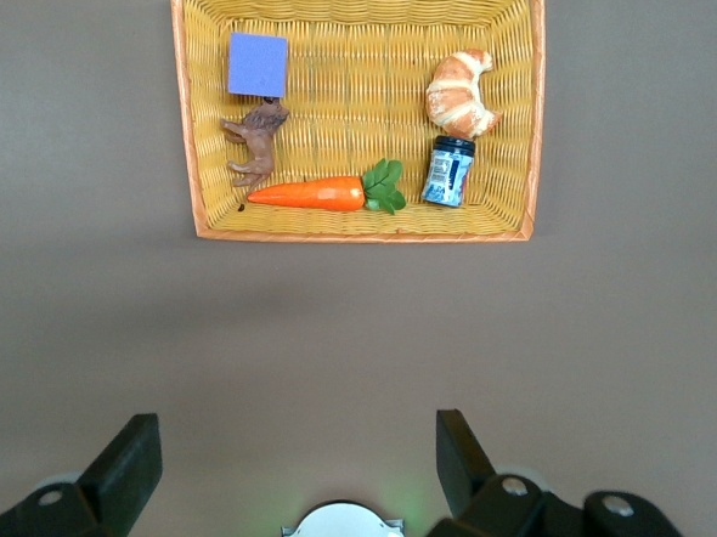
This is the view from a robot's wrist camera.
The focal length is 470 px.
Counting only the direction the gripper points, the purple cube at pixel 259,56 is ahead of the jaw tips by 36 centimeters.
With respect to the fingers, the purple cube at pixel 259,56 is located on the left.
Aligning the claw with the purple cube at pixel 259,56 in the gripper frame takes 6 centimeters to the left and 22 centimeters up.
